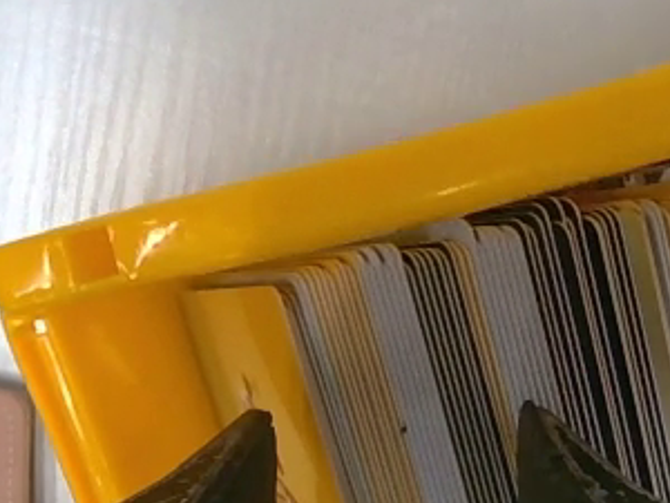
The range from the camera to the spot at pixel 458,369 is 15 centimetres.
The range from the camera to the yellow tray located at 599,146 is 11 centimetres.
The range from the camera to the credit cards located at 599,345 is 15 centimetres.
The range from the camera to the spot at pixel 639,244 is 14 centimetres.
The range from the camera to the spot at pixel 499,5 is 17 centimetres.
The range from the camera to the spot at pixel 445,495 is 16 centimetres.
